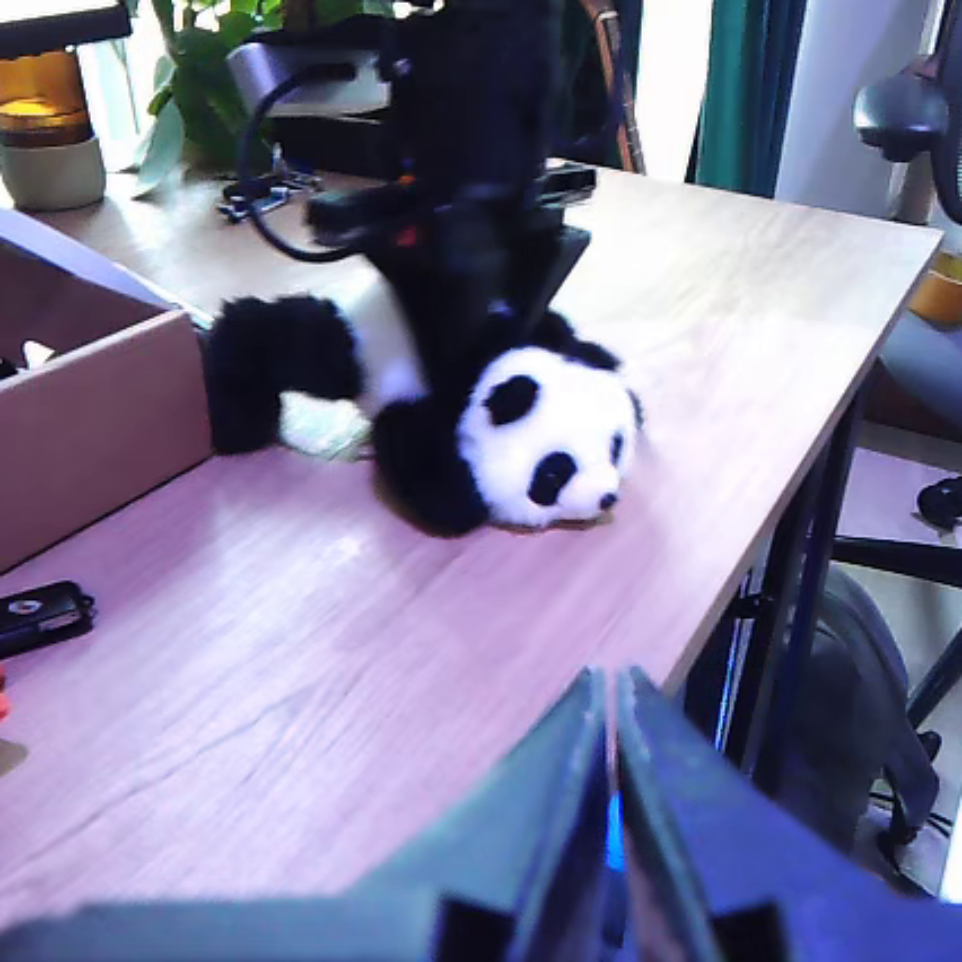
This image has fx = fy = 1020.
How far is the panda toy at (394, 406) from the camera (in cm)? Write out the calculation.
Physical span ≈ 18.0 cm
Edge pixels: (206, 375), (635, 446)
Span in the image = √((635 − 206)² + (446 − 375)²) = 435 px
Distance = focal length × physical span ÷ span in the image = 1020 × 18.0 ÷ 435 = 42.2 cm
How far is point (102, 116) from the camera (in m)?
0.700
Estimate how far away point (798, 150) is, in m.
1.582
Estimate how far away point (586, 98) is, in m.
1.118
